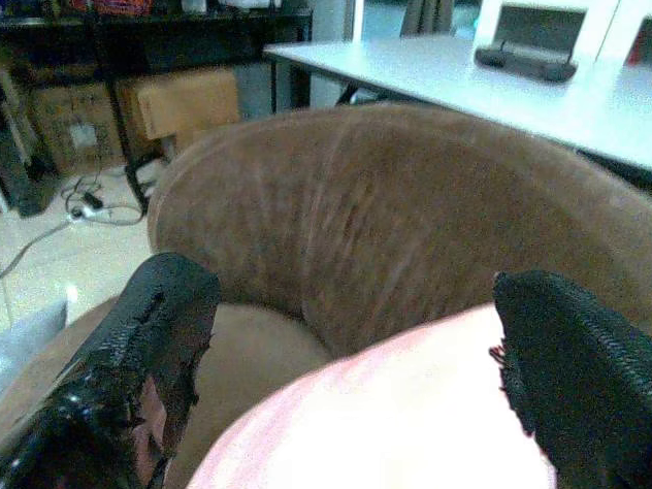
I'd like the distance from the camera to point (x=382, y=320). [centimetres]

51.5 centimetres

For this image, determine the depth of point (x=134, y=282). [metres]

0.082 metres

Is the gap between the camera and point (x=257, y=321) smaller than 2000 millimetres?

yes

